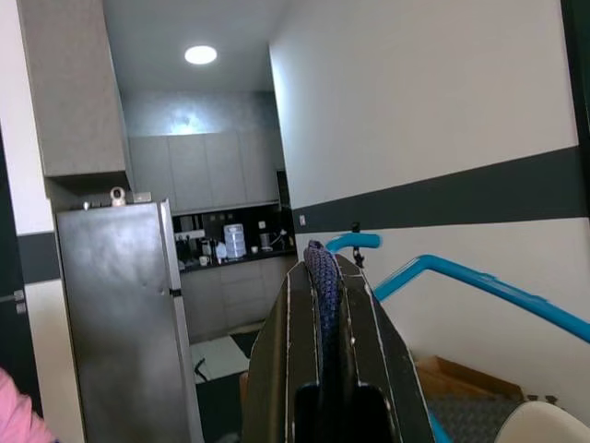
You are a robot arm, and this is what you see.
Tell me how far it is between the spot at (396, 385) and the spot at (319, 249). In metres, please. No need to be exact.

0.04 metres

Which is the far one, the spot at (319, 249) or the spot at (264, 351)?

The spot at (319, 249)

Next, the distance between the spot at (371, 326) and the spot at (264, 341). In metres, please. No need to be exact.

0.02 metres

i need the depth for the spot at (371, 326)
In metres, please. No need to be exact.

0.08 metres

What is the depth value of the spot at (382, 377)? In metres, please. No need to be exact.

0.07 metres

